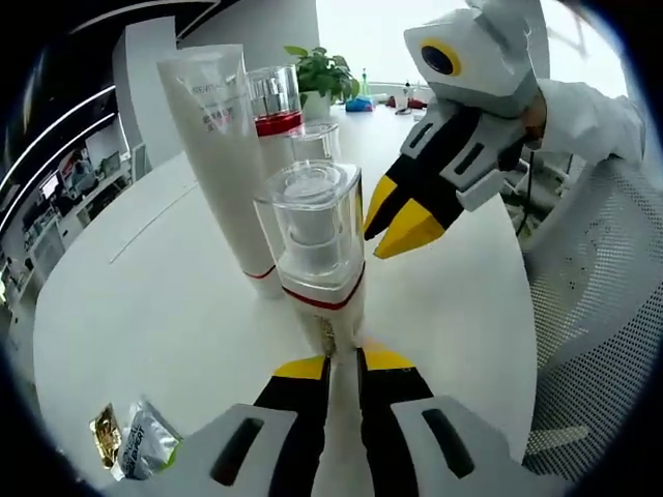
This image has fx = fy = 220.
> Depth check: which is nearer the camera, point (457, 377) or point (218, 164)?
Point (218, 164).
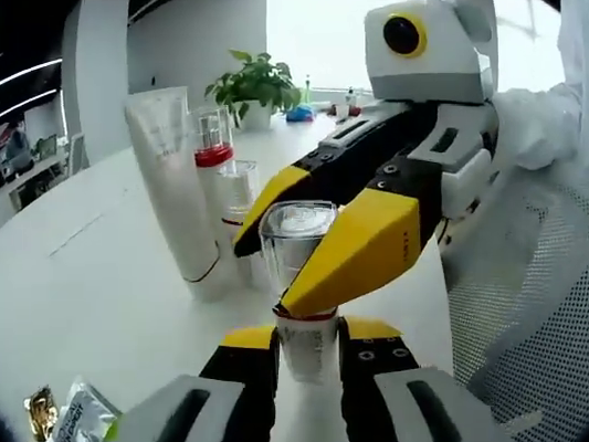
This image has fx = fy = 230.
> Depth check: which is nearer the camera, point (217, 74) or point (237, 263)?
Point (237, 263).
